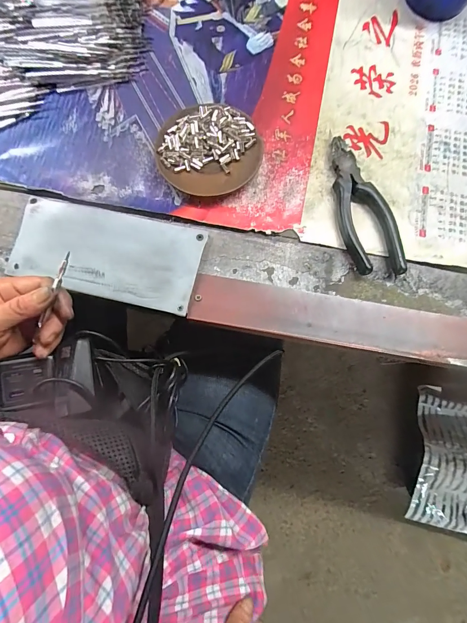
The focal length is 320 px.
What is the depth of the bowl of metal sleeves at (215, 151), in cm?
35.5
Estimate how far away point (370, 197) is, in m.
0.33
